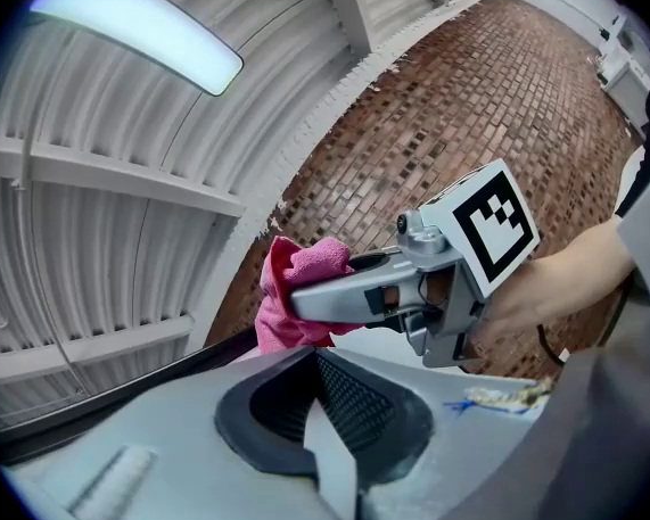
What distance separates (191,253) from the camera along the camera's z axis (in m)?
1.239

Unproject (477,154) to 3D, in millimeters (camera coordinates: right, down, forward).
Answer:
(762, -543, 607)

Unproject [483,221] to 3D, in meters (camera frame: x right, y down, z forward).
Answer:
(0.085, -0.021, 0.071)

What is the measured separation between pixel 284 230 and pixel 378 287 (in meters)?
0.985

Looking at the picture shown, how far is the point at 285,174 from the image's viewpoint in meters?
1.024

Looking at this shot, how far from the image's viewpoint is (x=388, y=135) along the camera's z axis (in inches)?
30.67

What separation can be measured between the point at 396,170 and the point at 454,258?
0.881m

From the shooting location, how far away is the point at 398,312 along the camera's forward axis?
104 millimetres

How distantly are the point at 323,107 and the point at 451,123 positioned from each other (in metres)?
0.782

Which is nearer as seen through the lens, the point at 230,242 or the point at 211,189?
the point at 211,189

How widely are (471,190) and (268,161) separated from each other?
1.481 meters

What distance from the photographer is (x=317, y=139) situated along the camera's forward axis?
3.082 feet

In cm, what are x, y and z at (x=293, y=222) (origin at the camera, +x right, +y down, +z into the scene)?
(-18.9, -22.2, 100.1)

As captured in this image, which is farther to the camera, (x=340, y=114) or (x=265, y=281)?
(x=340, y=114)

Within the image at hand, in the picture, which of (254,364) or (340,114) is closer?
(254,364)

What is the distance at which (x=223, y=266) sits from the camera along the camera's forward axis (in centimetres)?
125.2

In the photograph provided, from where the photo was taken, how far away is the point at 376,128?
0.801 metres

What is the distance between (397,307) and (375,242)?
757 mm

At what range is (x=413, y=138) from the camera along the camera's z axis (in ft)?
2.392

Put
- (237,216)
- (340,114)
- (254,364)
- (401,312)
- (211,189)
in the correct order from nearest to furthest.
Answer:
(254,364) → (401,312) → (340,114) → (211,189) → (237,216)

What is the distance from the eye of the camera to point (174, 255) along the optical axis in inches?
43.86

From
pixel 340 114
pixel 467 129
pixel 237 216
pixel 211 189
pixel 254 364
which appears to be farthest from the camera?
pixel 237 216

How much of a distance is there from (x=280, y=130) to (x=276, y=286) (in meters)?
1.433
